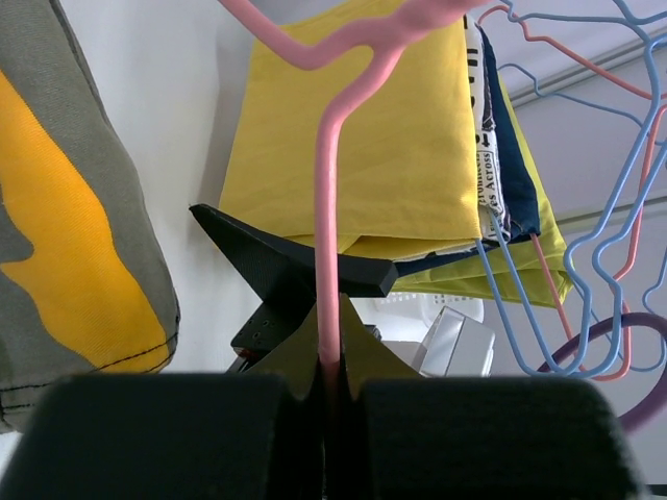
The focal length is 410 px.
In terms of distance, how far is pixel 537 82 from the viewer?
87.2 cm

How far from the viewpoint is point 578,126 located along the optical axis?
2.775 feet

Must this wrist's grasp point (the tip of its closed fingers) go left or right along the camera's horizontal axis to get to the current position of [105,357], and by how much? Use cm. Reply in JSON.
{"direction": "left", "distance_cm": 9.6}

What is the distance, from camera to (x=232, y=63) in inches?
21.15

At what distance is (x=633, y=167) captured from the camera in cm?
74.8

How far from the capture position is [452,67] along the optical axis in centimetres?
33.1

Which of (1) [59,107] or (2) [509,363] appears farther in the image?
(2) [509,363]

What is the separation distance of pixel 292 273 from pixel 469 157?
16.7 cm

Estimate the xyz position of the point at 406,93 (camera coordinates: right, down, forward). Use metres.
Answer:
(0.058, -0.134, 0.340)

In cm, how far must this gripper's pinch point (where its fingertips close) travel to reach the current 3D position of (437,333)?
4.9

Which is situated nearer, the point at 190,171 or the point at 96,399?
the point at 96,399

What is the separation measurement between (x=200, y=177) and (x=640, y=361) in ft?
2.635

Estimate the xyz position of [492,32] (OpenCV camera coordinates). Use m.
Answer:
(0.272, -0.386, 0.706)

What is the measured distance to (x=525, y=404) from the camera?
0.108ft

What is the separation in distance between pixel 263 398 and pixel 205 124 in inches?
19.72

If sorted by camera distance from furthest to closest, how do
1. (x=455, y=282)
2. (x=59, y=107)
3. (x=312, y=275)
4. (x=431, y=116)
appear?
(x=455, y=282), (x=431, y=116), (x=312, y=275), (x=59, y=107)

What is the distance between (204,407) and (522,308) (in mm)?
941

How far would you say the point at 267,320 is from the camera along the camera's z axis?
25.8 cm

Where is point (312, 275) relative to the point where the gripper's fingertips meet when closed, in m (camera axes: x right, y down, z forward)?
(-0.012, -0.005, 0.084)

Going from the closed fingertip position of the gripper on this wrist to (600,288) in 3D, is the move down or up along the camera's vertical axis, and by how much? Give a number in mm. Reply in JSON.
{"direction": "down", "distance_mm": 50}

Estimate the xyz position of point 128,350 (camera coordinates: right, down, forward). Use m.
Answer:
(-0.089, 0.041, 0.172)

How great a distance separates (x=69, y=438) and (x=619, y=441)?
0.043 metres

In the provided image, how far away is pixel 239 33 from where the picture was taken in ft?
1.828

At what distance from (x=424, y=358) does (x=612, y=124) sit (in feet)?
2.885

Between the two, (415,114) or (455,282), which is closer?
(415,114)

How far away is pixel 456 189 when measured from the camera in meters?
0.306

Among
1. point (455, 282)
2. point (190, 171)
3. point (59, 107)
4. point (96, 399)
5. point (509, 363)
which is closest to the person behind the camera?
point (96, 399)
